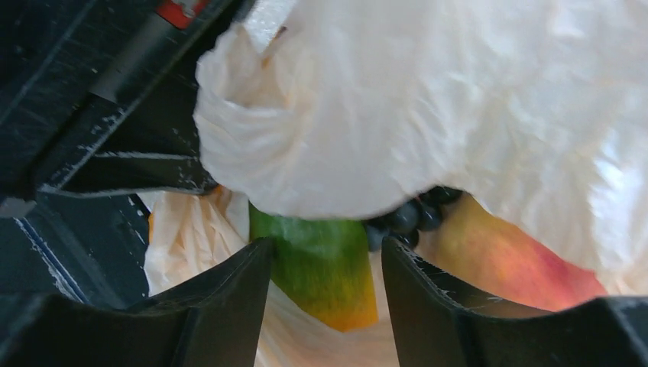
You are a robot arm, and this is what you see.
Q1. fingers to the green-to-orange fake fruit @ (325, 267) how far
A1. 0.013 meters

